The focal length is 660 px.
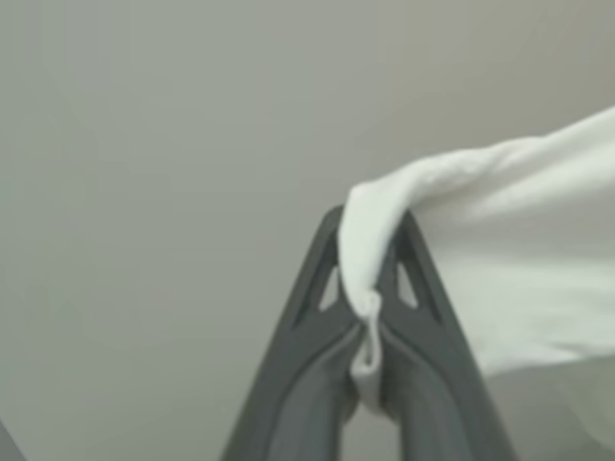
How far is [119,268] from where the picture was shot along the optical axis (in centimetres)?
57.6

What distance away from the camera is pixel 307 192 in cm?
55.1

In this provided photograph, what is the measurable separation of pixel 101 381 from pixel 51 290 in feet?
0.354

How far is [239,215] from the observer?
1.830ft

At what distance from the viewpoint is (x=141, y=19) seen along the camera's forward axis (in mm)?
472

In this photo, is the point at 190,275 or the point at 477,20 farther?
the point at 190,275

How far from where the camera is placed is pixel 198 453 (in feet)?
2.252

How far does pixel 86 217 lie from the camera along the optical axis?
548 millimetres

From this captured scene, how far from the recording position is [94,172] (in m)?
0.529

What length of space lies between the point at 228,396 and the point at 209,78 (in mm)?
319

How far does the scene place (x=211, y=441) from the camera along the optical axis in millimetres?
670

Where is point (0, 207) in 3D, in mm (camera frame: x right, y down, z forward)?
(-247, -20, 539)

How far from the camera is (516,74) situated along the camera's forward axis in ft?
1.686

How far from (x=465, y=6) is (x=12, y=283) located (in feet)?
1.444

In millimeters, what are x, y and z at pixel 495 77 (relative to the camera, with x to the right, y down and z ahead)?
(151, -124, 514)

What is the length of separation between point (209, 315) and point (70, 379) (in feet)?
0.487

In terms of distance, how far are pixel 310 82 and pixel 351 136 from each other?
5.7 centimetres

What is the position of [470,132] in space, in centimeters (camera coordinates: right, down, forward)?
(13.6, -8.3, 53.4)

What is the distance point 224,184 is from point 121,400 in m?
0.251
